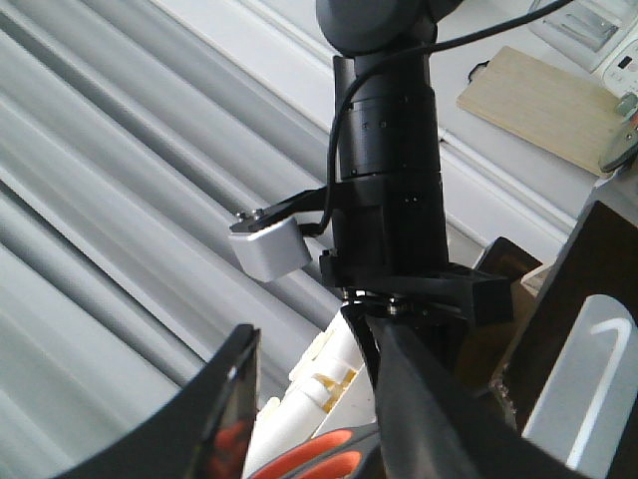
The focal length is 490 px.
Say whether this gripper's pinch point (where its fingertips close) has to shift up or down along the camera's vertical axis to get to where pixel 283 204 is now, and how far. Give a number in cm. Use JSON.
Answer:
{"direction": "up", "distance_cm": 4.1}

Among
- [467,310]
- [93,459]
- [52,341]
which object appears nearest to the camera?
[93,459]

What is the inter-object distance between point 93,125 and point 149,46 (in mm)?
300

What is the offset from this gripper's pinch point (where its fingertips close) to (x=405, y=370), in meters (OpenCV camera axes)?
(0.018, -0.002, -0.014)

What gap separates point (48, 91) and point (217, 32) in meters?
0.42

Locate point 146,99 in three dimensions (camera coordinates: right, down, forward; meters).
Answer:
(-0.409, -0.282, 1.163)

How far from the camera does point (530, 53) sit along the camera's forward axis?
125.5cm

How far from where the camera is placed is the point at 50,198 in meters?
0.97

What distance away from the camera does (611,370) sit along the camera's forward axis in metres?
0.22

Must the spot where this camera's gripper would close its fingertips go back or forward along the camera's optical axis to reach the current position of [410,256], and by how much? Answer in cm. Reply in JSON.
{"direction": "forward", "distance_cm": 13.5}

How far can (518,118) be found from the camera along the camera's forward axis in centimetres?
111.8

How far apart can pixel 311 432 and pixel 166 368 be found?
0.59 metres

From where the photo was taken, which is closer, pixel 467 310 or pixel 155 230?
pixel 467 310

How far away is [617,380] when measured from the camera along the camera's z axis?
0.21 m

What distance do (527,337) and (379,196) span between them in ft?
0.35

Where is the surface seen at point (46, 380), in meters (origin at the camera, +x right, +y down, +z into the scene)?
(-0.451, 0.266, 0.818)

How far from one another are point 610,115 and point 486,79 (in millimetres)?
278

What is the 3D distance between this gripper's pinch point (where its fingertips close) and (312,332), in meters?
0.80

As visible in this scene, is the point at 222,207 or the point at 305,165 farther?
the point at 305,165

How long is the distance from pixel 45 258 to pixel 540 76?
1122mm

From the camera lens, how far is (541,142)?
109.0cm

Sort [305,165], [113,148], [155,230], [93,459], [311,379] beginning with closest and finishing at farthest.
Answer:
[93,459] → [311,379] → [155,230] → [113,148] → [305,165]

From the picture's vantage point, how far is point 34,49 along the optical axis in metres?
1.18

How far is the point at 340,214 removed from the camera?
27.0 cm

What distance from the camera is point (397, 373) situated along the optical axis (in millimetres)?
107

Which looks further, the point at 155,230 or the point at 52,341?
the point at 155,230

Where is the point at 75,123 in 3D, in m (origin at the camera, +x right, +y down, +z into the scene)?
(-0.527, -0.207, 1.068)
